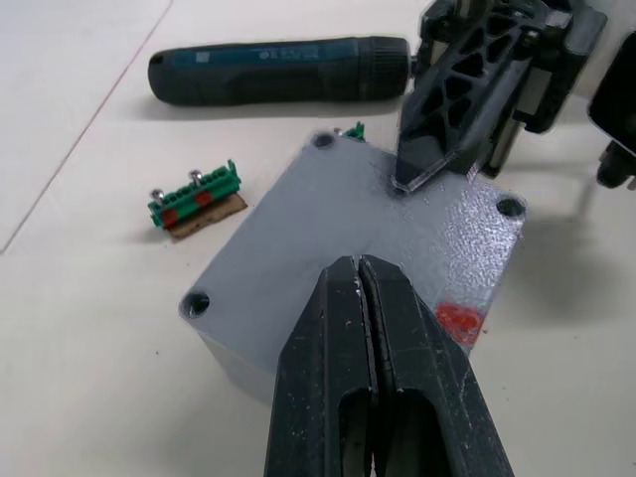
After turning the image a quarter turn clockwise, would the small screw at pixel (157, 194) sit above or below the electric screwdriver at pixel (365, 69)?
above
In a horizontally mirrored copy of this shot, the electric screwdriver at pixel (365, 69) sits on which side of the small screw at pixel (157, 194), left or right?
left
